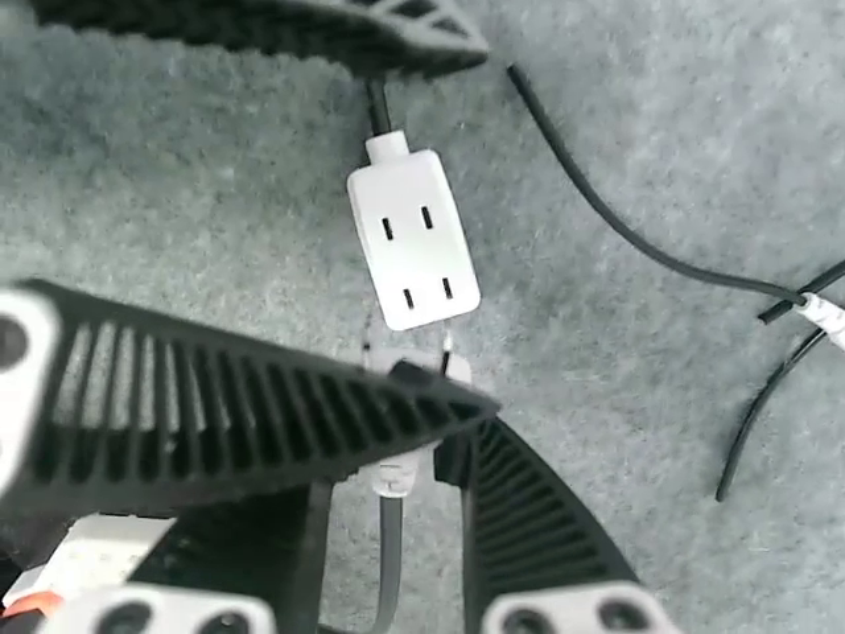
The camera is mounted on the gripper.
1. Tell me how wide the outlet block is.
About 2.9 cm, judging by the image.
2. I need the length of the outlet block.
Looks like 5.6 cm.
3. Depth-wise, the two-prong plug or the outlet block: which comes first?
The two-prong plug is closest.
